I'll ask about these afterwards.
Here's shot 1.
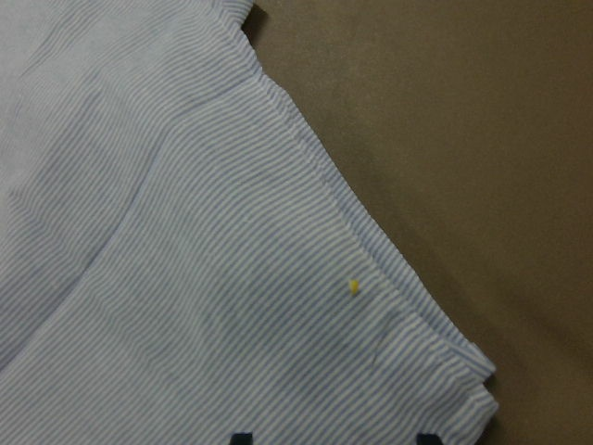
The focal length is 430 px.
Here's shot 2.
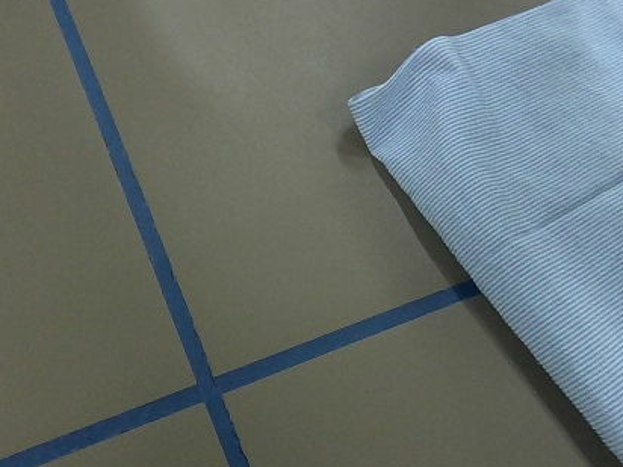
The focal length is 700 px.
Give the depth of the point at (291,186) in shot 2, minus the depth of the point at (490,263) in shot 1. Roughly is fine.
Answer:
26 centimetres
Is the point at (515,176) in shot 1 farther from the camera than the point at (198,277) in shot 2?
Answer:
no
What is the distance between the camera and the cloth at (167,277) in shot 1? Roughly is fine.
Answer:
roughly 18 centimetres
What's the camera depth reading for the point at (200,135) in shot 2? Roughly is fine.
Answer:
roughly 43 centimetres
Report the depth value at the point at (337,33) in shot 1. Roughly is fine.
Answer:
roughly 21 centimetres
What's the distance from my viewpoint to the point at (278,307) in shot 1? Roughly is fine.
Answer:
roughly 16 centimetres
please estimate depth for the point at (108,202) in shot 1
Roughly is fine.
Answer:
roughly 19 centimetres
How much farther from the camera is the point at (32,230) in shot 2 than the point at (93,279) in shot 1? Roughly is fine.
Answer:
19 centimetres
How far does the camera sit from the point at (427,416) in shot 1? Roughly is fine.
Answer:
roughly 15 centimetres
